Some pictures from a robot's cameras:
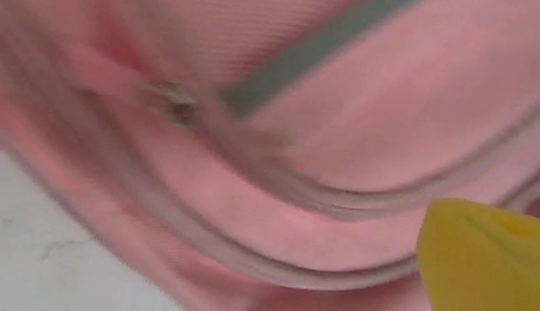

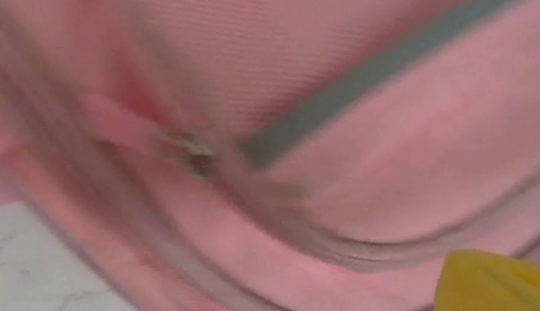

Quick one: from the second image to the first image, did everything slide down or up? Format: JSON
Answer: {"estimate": "up"}
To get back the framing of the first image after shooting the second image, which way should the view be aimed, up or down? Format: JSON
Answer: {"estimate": "down"}
